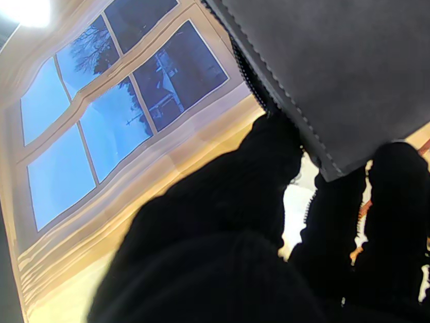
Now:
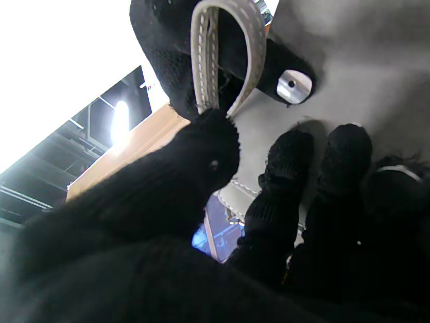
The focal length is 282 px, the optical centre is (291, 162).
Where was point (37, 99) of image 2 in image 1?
out of view
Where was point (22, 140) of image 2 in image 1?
out of view
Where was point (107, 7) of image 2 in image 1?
out of view
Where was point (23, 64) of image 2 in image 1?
out of view
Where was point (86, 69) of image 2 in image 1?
out of view
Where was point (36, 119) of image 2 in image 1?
out of view
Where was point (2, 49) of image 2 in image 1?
out of view
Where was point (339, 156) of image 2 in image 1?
moved
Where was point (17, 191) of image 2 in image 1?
out of view
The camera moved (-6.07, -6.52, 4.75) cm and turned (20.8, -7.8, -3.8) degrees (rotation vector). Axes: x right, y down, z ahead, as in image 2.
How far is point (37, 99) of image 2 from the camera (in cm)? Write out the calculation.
Same point in image 1: out of view, so can't triangulate
Depth by eye ~ 97.0 cm
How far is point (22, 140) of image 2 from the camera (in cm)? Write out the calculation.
Same point in image 1: out of view, so can't triangulate
Depth by eye ~ 104.3 cm
